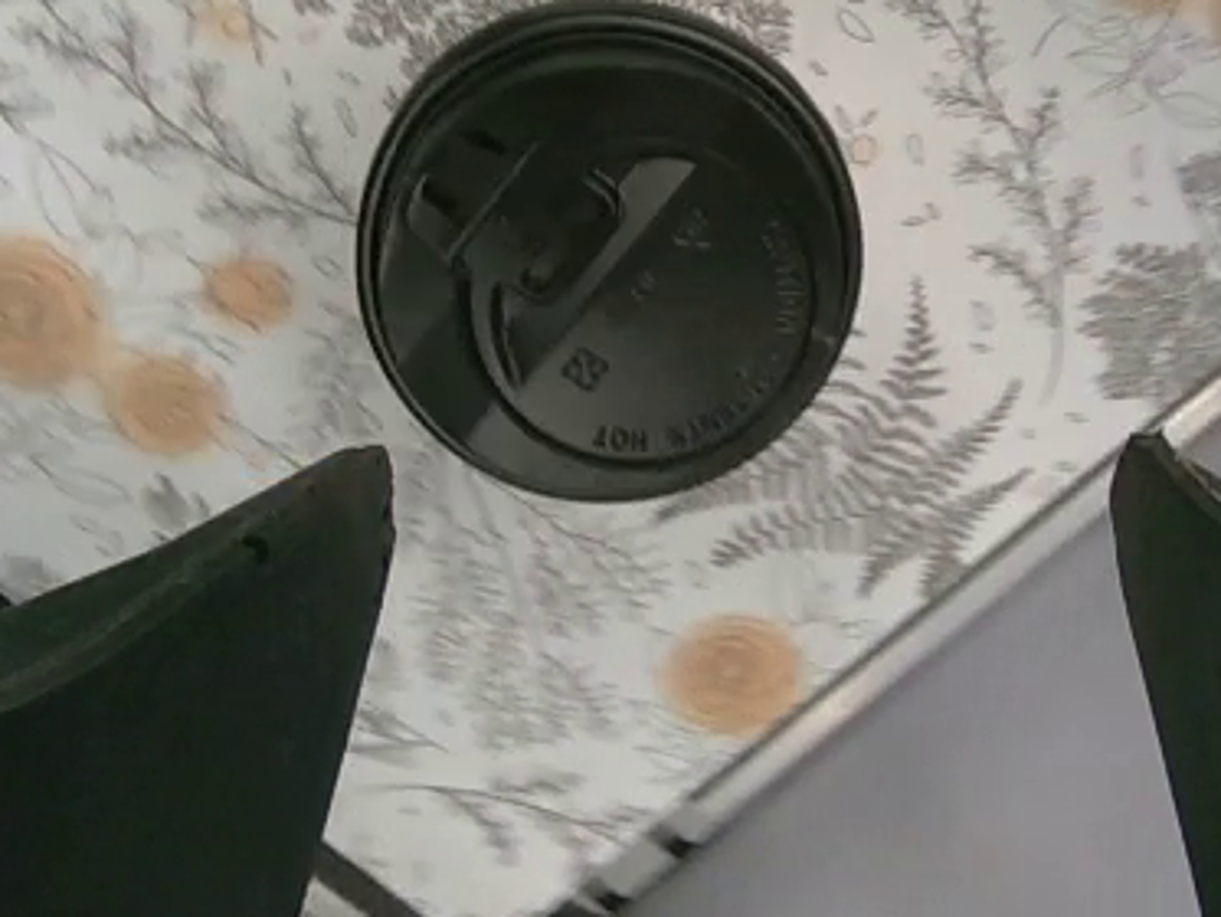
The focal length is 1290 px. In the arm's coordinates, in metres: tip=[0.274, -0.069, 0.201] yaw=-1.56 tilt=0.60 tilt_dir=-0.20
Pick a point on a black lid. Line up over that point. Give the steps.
Black lid: pixel (613, 247)
Where the gripper would land: (694, 297)
Gap right in the image ≈ -0.013 m
Gap up in the image ≈ 0.009 m
Image right, in the arm's axes = (cos(yaw), sin(yaw)) = (cos(-1.56), sin(-1.56)) = (0.011, -1.000)
Image up, in the arm's axes = (-sin(yaw), cos(yaw)) = (1.000, 0.011)
Move = gap right · image right + gap up · image up = -0.013 · (0.011, -1.000) + 0.009 · (1.000, 0.011) = (0.009, 0.013) m
New position = tip + move = (0.274, -0.069) + (0.009, 0.013) = (0.283, -0.056) m
Distance to move = √(0.009² + 0.013²) = 0.016 m
Lined up before the move (within 0.02 m)? 0.016 < 0.02, so yes
